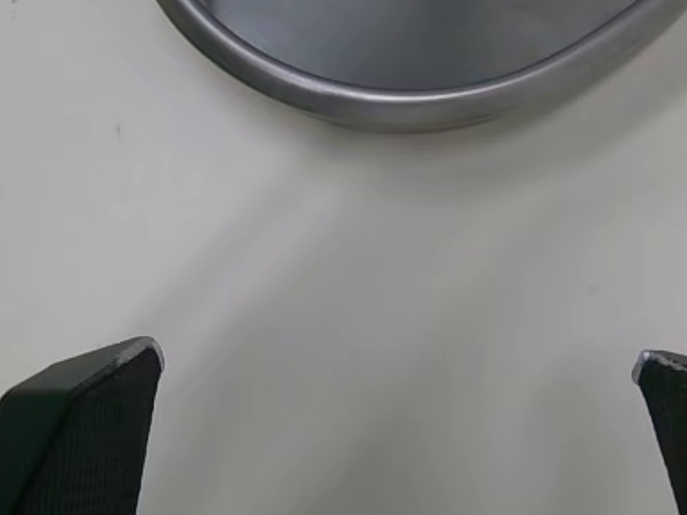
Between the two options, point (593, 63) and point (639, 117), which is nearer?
point (593, 63)

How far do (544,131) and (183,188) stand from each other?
83 millimetres

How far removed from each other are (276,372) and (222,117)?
0.208ft

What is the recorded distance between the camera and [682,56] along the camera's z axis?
0.518ft

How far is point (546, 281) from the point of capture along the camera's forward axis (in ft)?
0.49

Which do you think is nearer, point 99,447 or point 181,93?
point 99,447

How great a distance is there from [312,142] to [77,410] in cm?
10.5

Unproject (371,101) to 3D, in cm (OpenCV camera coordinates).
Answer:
(0.5, -3.0, 13.7)

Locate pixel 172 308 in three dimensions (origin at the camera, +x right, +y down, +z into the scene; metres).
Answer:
(-0.038, 0.012, 0.156)

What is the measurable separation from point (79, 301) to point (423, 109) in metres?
0.09

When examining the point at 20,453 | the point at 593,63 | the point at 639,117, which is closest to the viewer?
the point at 20,453

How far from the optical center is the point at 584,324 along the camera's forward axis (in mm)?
144

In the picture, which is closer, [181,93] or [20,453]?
[20,453]

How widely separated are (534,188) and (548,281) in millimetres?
21

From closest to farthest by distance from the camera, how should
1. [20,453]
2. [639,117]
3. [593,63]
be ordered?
[20,453]
[593,63]
[639,117]

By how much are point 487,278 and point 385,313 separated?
0.02 m

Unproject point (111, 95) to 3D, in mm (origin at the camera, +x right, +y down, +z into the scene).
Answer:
(-57, -39, 174)

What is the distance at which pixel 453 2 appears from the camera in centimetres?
17.0

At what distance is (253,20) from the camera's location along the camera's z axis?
169mm

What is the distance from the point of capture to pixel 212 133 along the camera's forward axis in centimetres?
16.9

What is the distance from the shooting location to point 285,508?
13.8 cm

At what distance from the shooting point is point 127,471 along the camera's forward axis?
0.09m

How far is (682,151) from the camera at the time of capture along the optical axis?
153 mm
